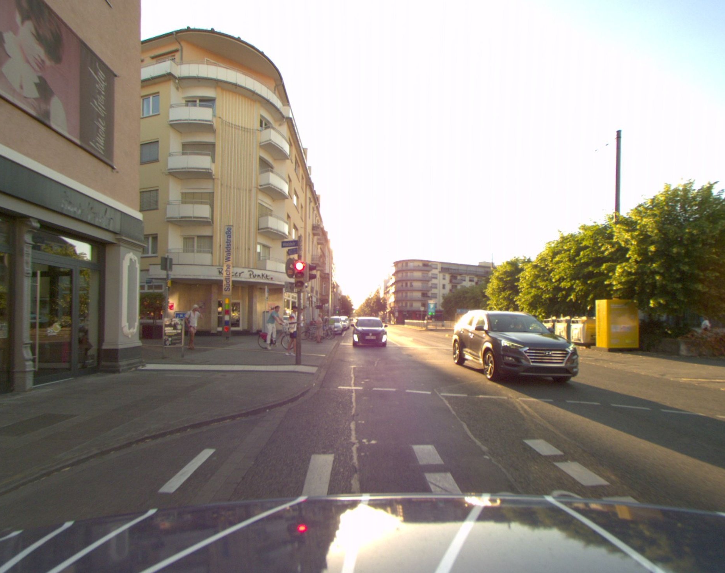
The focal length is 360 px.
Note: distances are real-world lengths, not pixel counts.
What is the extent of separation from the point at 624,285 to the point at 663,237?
2368mm

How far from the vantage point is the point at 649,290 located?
14.9 metres

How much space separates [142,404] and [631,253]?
60.5 ft

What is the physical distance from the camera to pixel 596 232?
19.0 m

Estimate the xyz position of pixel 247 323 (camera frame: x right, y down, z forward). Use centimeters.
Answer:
(-857, 286, 2643)

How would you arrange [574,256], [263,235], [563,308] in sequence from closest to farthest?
1. [574,256]
2. [563,308]
3. [263,235]

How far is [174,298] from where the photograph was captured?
77.1 feet

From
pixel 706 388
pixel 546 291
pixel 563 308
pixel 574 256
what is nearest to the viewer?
pixel 706 388

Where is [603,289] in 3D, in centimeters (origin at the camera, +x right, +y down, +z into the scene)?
(1232, 24, 1808)

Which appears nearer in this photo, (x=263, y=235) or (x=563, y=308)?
(x=563, y=308)

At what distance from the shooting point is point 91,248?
8.01 meters

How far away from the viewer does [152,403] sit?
611cm

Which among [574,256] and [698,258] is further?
[574,256]

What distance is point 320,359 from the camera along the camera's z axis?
42.1ft

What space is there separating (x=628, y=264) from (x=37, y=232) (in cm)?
2044

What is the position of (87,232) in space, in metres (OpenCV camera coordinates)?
(-5.71, -1.09, 7.56)

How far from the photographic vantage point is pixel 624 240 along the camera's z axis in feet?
52.4

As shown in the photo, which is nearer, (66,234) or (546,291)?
(66,234)

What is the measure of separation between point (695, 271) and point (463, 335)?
11.1 metres

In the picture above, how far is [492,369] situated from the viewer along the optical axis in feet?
26.2

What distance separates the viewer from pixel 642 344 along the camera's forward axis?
53.0 ft

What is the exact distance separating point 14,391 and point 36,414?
1.09m

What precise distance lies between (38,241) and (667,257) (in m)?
20.3
